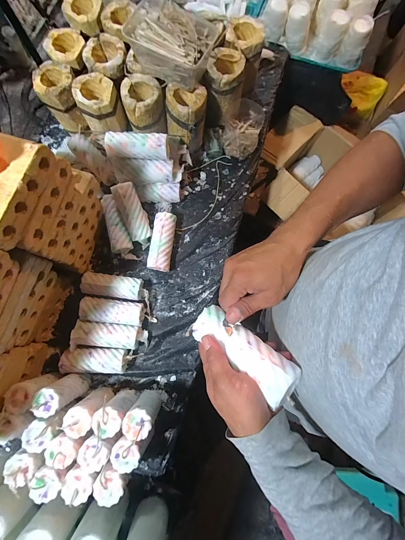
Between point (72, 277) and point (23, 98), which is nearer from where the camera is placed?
point (72, 277)

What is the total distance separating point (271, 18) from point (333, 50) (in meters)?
0.203

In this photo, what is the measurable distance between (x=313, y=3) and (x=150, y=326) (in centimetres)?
100.4

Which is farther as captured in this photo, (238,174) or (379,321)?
(238,174)

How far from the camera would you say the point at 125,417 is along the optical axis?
44.7 centimetres

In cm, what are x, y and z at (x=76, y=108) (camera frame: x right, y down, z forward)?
(-30.1, -38.4, 58.2)

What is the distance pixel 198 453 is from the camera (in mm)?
1266

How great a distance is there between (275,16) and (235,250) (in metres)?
0.723

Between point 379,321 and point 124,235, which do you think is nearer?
point 379,321

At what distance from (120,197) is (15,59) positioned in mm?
1818

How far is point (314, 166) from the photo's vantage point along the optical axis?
96.7cm

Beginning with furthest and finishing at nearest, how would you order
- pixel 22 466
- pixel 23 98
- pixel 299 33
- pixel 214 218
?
pixel 23 98 > pixel 299 33 > pixel 214 218 > pixel 22 466

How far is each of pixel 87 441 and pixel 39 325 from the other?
270 mm

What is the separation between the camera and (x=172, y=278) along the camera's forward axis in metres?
0.623

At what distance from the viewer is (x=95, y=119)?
0.577 meters

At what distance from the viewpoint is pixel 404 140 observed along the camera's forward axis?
0.310 metres

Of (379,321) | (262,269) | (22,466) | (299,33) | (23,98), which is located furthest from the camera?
(23,98)

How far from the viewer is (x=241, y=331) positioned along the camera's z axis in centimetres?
31.0

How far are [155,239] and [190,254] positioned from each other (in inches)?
3.81

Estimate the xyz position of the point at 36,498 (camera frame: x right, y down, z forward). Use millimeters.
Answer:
(-281, 386, 418)

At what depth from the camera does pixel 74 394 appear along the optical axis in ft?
1.694

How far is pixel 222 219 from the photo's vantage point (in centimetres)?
64.6

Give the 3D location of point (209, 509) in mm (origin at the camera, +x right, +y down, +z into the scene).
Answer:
(32, 1107, 1152)
